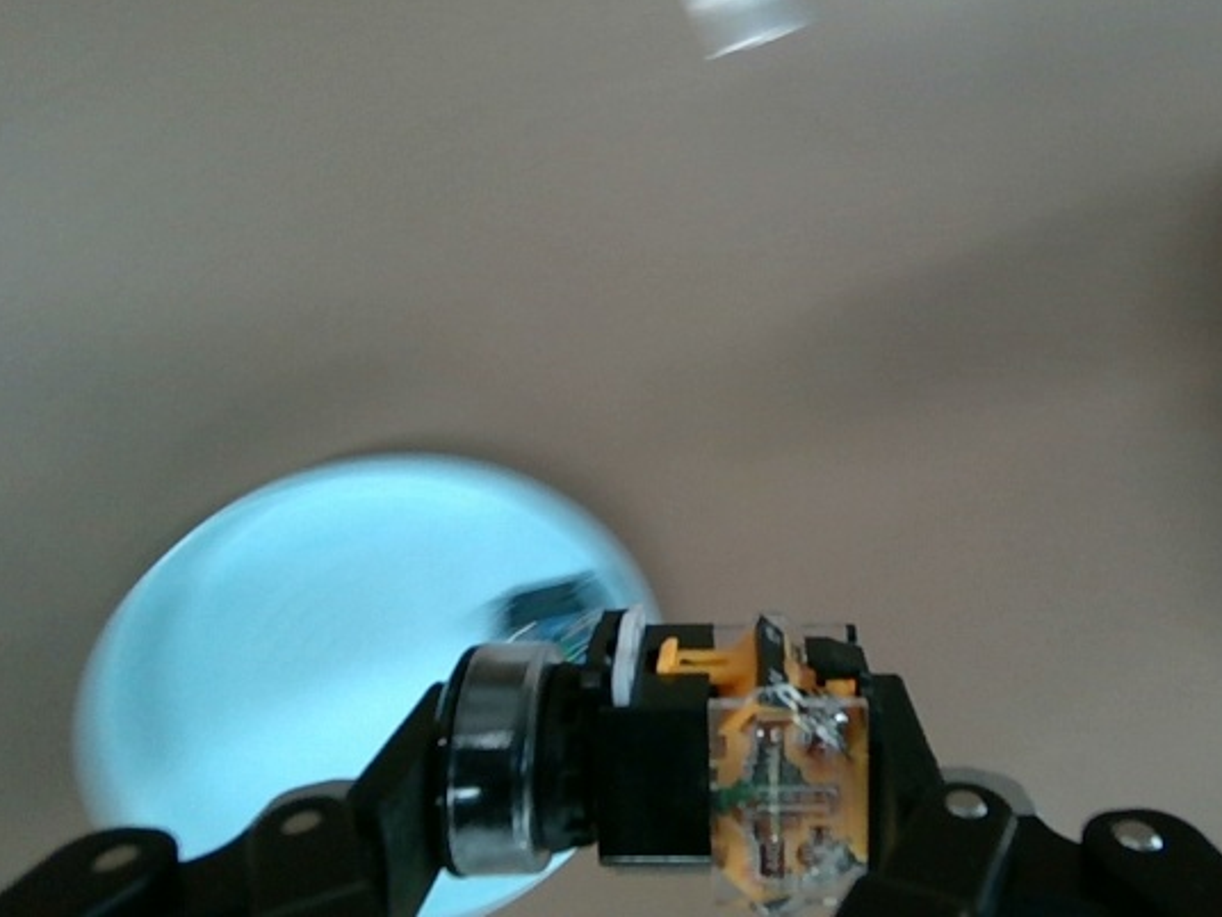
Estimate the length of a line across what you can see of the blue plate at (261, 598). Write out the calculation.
Actual size ~ 19.0 cm
Opposite edges: (76, 759), (555, 494)
Apparent size = sqrt((555 - 76)**2 + (759 - 494)**2) = 547 px
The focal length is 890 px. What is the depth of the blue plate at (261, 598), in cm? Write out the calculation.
Distance = focal length * actual size / apparent size = 890 * 19.0 / 547 = 30.9 cm
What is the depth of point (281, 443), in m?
0.30
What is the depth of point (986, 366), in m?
0.35
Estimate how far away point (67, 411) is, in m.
0.28
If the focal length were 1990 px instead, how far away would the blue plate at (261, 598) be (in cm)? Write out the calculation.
Distance = focal length * actual size / apparent size = 1990 * 19.0 / 547 = 69.1 cm
